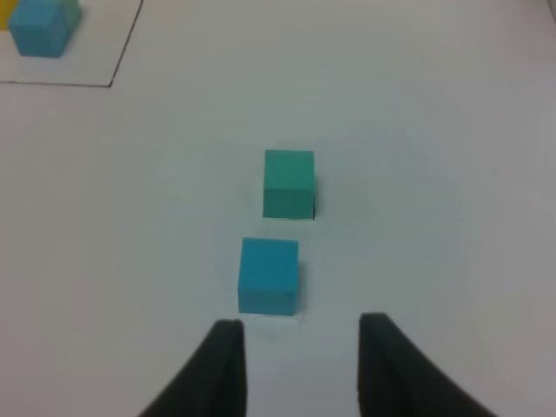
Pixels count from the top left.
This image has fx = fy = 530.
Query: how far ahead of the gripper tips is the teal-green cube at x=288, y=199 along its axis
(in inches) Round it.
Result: 12
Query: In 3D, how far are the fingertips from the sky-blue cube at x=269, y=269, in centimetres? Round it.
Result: 25
